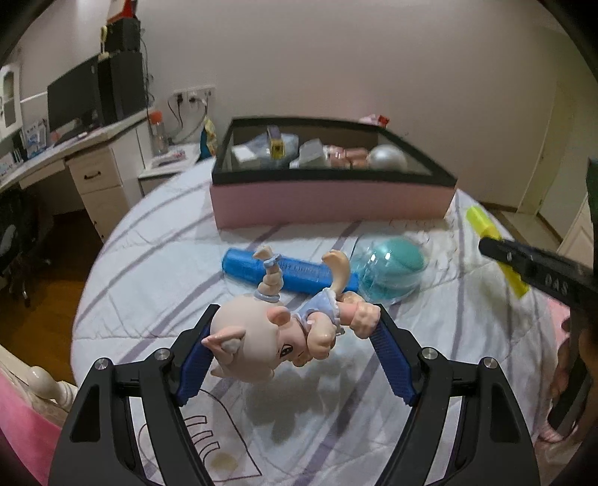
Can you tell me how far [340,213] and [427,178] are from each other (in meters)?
0.108

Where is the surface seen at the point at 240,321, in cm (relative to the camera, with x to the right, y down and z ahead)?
(-2.0, 2.9, 8.3)

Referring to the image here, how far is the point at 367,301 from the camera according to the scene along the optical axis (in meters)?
0.161

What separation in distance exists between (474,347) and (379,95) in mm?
1480

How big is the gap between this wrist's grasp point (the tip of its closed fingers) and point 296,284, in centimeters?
3.0

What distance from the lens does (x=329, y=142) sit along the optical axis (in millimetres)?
391

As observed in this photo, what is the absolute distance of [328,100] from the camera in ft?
3.749

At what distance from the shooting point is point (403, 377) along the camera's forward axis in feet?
0.212

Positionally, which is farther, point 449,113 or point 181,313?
point 449,113

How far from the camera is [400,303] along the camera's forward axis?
0.530 feet

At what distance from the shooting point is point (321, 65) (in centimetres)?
99.2

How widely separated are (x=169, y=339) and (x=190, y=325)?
0.057 feet

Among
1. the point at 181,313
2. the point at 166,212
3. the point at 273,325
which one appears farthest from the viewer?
the point at 166,212

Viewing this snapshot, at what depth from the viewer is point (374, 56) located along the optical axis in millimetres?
950

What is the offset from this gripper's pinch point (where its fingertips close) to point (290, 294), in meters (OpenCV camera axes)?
(-0.002, 0.000, 0.031)

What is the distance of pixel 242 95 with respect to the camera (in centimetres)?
106.4

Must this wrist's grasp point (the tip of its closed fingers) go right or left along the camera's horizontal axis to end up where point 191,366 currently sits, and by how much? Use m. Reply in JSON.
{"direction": "left", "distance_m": 0.036}

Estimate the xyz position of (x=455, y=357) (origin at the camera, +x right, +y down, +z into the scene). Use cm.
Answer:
(11.8, 8.1, 12.3)

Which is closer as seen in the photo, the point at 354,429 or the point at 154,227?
the point at 354,429

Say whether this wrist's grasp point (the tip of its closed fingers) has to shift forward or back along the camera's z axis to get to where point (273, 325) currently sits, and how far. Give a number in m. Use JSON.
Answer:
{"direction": "back", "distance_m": 0.045}

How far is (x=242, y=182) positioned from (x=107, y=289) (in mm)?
151

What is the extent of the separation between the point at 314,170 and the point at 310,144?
0.075m

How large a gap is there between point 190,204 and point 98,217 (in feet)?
3.440

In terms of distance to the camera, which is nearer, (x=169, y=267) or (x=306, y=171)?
(x=169, y=267)

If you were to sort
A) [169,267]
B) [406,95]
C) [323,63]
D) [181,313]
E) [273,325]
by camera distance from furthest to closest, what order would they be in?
[406,95], [323,63], [169,267], [181,313], [273,325]

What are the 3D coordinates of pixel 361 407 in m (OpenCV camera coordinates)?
(0.039, 0.091, 0.103)

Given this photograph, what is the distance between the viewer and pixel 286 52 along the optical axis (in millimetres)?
915
